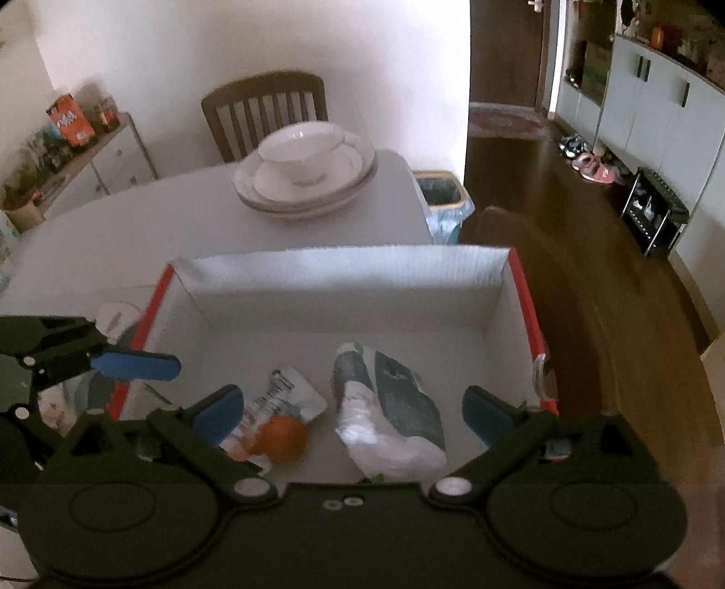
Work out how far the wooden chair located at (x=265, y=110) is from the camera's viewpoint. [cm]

About 104.9 centimetres.

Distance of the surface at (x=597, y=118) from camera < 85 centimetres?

Nope.

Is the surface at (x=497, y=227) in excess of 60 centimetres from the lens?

Nope.

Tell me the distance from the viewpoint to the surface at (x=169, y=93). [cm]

About 96.2 centimetres.

